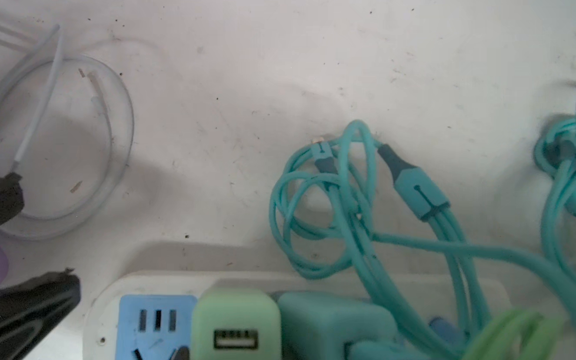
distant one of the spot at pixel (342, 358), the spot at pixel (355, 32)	the spot at pixel (355, 32)
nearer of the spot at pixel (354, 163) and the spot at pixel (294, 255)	the spot at pixel (294, 255)
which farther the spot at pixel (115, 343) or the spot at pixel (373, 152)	the spot at pixel (373, 152)
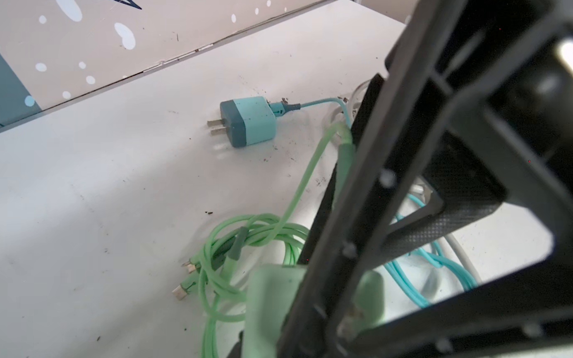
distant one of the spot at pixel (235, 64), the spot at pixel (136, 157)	the spot at pixel (235, 64)
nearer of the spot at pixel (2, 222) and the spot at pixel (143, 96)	the spot at pixel (2, 222)
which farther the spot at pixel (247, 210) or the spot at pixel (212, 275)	the spot at pixel (247, 210)
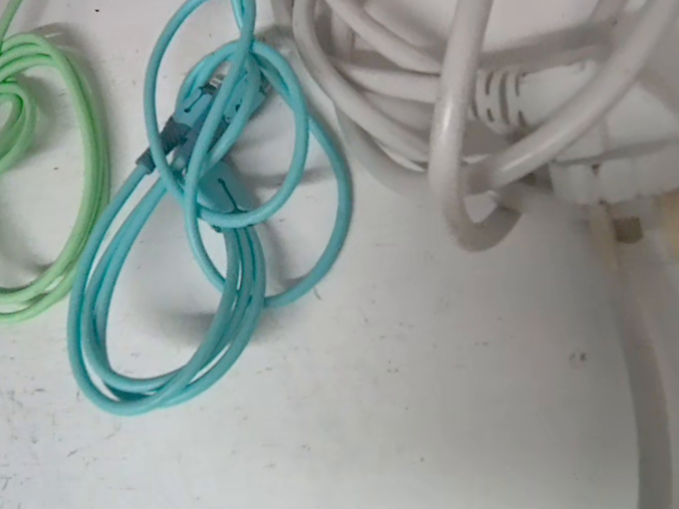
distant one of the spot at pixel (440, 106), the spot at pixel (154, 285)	the spot at pixel (154, 285)
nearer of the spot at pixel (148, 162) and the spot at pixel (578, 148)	the spot at pixel (578, 148)
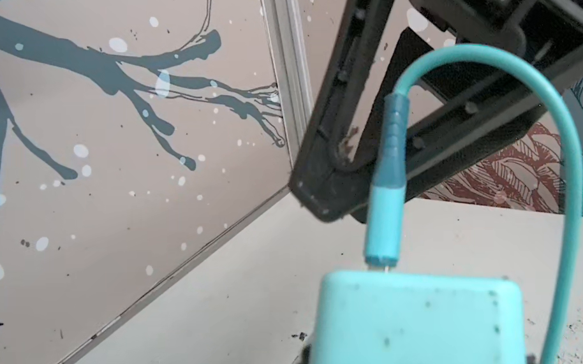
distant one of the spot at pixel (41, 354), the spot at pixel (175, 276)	the spot at pixel (175, 276)
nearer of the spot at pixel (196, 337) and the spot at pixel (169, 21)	the spot at pixel (196, 337)
